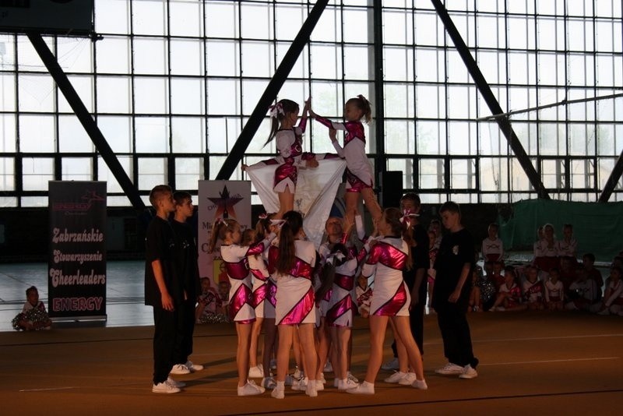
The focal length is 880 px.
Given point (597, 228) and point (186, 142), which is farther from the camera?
point (186, 142)

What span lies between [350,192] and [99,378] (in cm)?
292

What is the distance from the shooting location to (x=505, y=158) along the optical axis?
2720cm

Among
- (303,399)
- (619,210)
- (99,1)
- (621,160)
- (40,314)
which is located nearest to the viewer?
(303,399)

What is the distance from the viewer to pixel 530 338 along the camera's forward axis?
1068cm

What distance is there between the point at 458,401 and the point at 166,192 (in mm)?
2920

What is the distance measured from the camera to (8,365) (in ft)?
29.5

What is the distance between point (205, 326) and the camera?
12.1 meters

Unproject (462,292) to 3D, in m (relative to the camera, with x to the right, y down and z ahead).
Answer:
(1.37, 0.77, 8.06)

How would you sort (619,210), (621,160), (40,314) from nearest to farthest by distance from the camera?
1. (40,314)
2. (619,210)
3. (621,160)

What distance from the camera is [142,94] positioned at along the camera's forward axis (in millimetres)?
29281

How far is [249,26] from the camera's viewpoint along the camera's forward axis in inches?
1197

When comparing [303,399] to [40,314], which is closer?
[303,399]

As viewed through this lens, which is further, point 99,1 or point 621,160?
point 99,1

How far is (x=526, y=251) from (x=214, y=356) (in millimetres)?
11540

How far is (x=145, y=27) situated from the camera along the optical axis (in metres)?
29.3

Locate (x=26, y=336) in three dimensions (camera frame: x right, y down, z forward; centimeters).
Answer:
(-363, 163, 1129)

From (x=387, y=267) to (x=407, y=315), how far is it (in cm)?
46

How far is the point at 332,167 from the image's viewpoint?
342 inches

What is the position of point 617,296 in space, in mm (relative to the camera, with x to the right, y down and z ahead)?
(4437, 1283, 12844)

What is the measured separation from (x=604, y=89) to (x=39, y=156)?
20.9 meters

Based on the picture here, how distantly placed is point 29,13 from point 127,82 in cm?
1118

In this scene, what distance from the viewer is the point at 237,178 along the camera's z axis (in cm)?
2969
